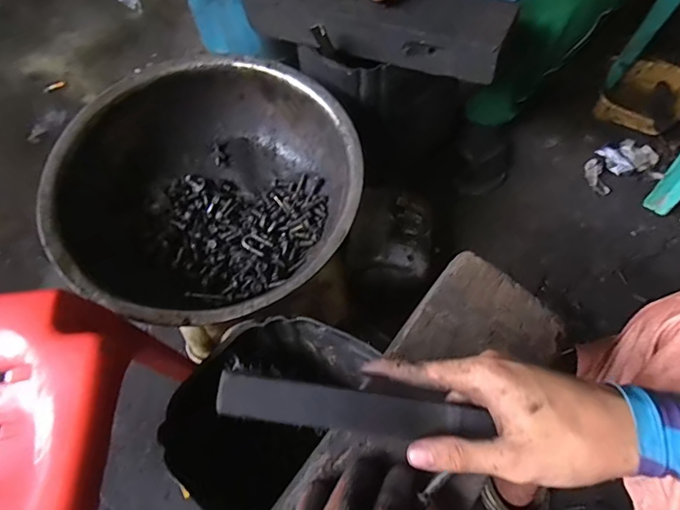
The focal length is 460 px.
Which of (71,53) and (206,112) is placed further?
(71,53)

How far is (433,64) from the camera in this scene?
68.4 cm

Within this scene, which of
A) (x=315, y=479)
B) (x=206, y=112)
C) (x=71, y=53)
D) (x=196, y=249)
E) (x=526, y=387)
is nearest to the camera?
(x=526, y=387)

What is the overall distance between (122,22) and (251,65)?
84.0cm

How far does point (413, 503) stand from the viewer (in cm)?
33.8

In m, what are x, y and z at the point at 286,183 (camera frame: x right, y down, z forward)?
(-0.091, -0.121, 0.783)

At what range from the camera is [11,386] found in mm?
450

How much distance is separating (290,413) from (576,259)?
0.79 m

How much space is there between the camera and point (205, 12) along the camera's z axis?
1.04m

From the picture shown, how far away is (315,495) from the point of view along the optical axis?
34.2 centimetres

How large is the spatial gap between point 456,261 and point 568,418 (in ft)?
0.64

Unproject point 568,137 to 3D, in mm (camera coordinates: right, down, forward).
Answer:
(513, -264, 1041)

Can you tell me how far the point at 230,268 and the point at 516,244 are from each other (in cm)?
57.1

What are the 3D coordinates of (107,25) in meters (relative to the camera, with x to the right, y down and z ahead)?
(-0.662, -0.652, 1.315)

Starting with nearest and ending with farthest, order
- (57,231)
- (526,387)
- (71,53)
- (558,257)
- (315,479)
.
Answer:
(526,387) < (315,479) < (57,231) < (558,257) < (71,53)

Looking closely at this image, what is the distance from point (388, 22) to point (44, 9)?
4.167 feet

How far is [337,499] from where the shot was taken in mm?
331

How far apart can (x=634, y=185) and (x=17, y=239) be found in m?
1.36

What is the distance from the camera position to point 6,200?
3.563 ft

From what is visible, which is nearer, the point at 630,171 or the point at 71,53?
the point at 630,171

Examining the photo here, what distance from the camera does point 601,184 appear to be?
0.96 meters

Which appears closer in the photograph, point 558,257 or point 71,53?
point 558,257

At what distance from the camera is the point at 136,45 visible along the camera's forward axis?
4.240ft
